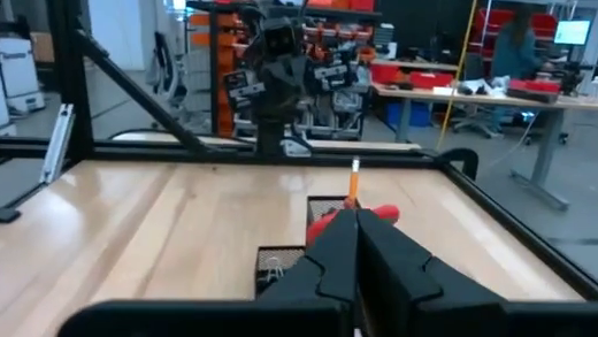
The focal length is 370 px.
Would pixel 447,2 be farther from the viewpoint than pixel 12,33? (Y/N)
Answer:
Y
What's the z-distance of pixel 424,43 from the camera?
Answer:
Looking through the camera, pixel 424,43 is about 432 cm away.
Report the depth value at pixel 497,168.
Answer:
Pixel 497,168 lies at roughly 326 cm from the camera.
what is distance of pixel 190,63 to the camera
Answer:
Along the camera's viewing axis, pixel 190,63 is 276 cm out.
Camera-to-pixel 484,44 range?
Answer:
The depth of pixel 484,44 is 404 cm.
